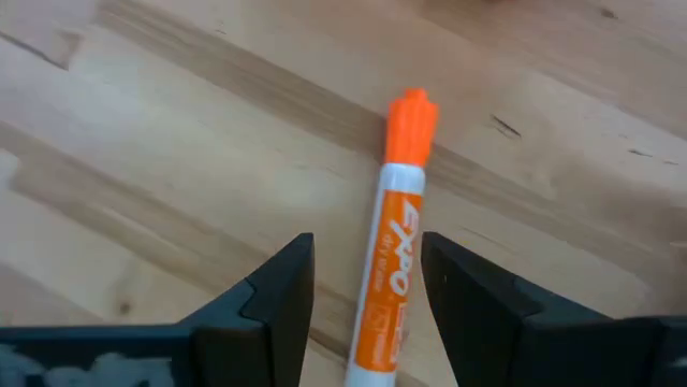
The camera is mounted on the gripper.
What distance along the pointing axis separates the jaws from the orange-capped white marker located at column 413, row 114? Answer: 3.4 centimeters
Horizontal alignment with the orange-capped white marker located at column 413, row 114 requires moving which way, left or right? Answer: Right
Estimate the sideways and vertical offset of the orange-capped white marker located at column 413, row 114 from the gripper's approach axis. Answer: Right by 1.6 centimeters, up by 3.7 centimeters
